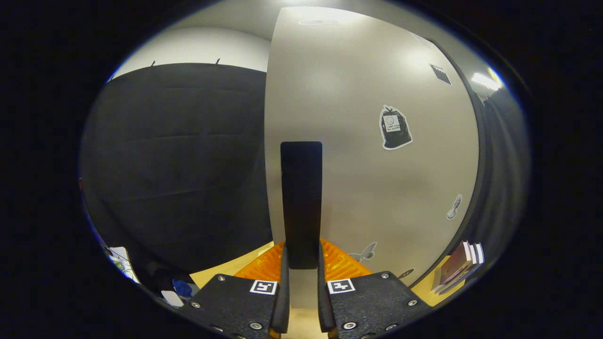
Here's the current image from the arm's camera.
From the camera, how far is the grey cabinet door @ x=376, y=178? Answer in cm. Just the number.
15.3
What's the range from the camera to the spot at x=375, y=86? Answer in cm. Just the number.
14.0
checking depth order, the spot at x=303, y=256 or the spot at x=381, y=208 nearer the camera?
spot at x=303, y=256
